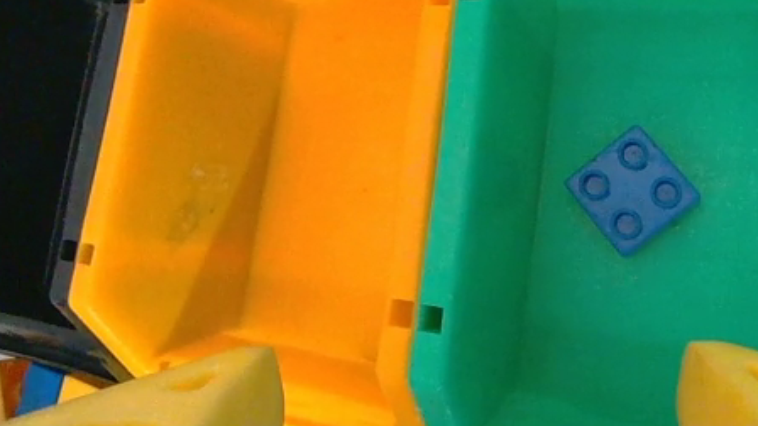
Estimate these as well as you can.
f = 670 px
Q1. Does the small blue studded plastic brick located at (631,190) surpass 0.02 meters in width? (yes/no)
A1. yes

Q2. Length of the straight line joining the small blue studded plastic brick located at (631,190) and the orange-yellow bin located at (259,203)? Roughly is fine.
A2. 0.16 meters

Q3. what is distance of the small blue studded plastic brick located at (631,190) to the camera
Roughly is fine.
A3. 0.21 meters

